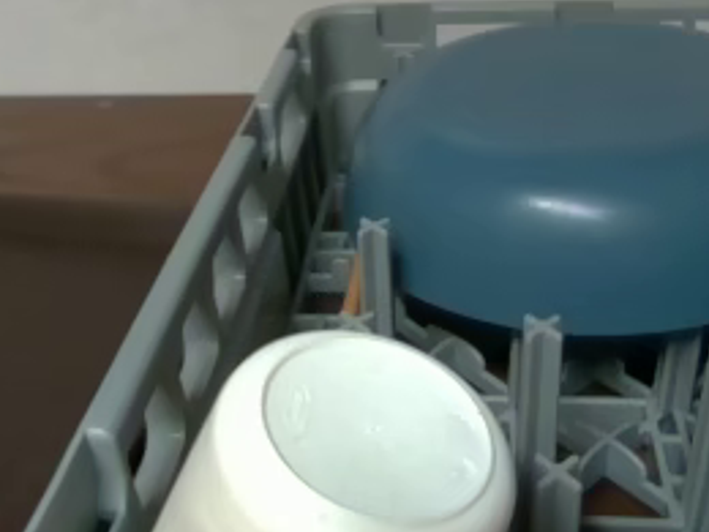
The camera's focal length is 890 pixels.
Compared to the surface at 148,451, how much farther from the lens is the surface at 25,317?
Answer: 18.1 cm
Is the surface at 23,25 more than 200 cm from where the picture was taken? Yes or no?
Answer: No
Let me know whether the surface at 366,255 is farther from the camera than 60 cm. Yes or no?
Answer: No
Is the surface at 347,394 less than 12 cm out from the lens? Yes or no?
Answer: No
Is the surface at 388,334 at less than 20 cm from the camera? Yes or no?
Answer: No
